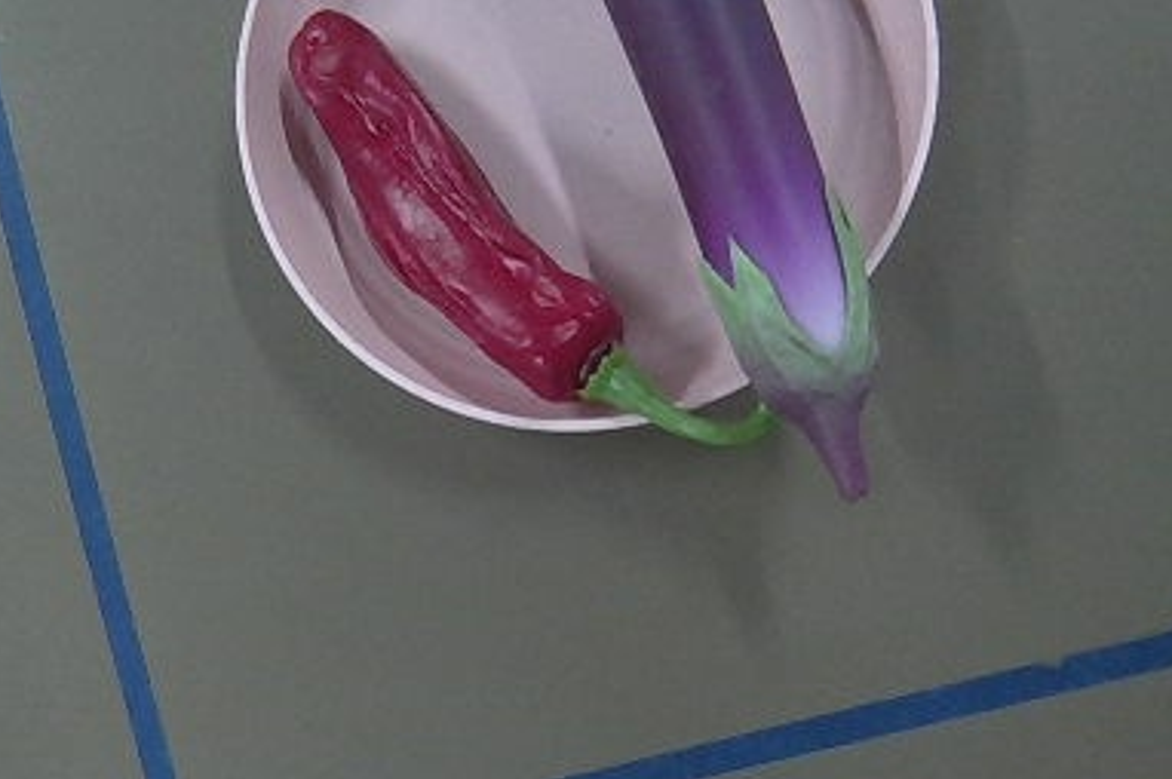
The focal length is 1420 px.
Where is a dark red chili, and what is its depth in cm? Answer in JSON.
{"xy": [434, 210], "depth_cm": 40.9}
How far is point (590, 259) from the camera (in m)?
0.427
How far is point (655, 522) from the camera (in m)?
0.426
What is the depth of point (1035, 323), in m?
0.408
